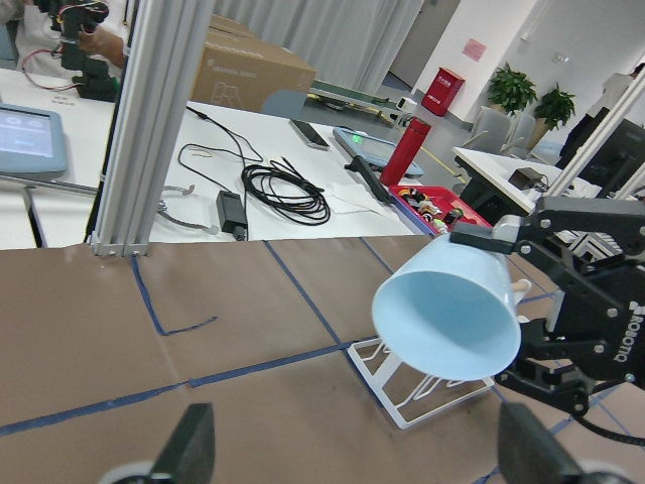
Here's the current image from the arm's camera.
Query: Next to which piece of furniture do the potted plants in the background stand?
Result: Next to the grey chairs
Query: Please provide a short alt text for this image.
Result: A robotic gripper holds a pale cup over a taped work surface in a laboratory-like room.
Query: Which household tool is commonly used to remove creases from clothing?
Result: An iron
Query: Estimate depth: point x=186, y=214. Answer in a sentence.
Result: I'd say 89.2 cm.
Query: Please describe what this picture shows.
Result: The picture shows a robotic gripper holding a pale cup above a small white rack on a brown, blue-taped work surface, with cables, electronic devices and a cardboard box on a white table behind it.
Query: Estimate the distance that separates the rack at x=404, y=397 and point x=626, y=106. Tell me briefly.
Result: approx 98.2 cm
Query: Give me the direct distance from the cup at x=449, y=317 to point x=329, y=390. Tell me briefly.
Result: approx 28.4 cm
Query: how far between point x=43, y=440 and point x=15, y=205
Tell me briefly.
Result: 43.9 cm
